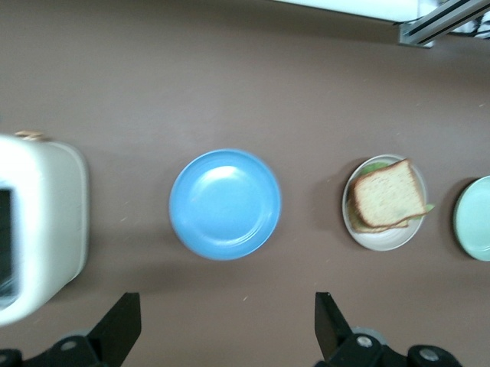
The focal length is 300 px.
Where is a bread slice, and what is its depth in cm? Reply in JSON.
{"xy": [387, 196], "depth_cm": 56.0}
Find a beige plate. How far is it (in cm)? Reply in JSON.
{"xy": [392, 238], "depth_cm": 63.6}
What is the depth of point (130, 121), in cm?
51.0
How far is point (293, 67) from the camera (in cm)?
57.4
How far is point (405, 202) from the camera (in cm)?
56.8
